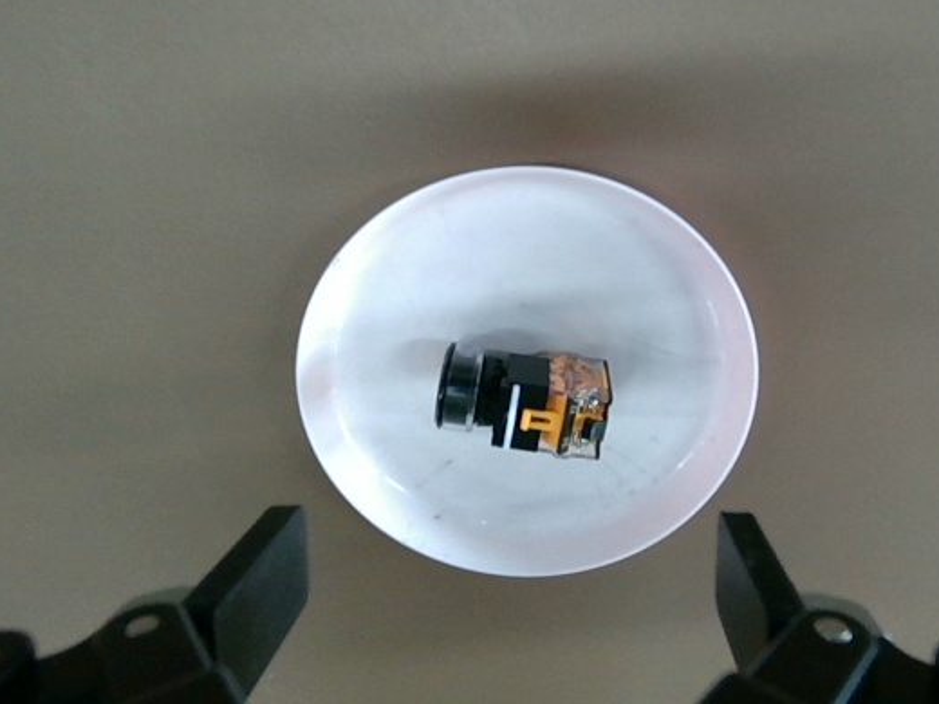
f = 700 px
In the gripper's camera frame, the direction toward the plate located at (524, 244) is up.
In the gripper's forward direction, the gap from the tips to the switch located at (524, 399) measures 101 millimetres.
